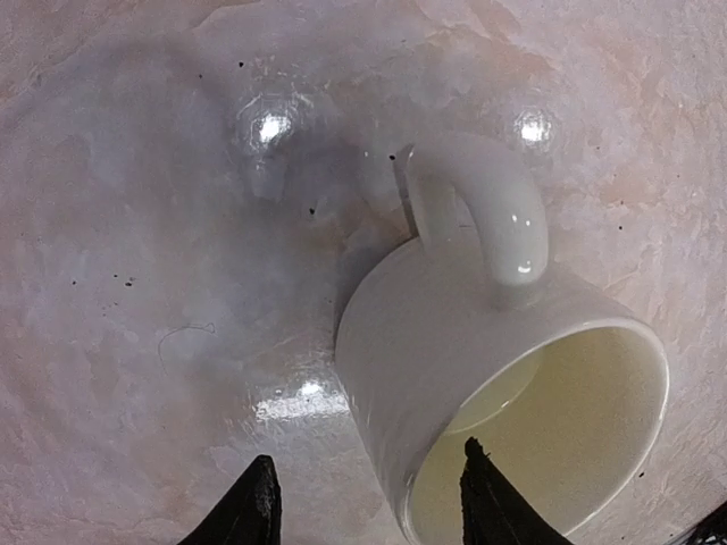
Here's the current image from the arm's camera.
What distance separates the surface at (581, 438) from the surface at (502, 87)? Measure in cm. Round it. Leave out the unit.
14
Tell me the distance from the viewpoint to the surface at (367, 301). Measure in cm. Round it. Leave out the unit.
14
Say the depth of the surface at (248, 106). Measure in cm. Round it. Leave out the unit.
13
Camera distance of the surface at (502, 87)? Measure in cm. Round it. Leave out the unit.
15
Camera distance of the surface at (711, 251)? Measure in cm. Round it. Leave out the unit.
20
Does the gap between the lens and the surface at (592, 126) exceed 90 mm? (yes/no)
Yes.
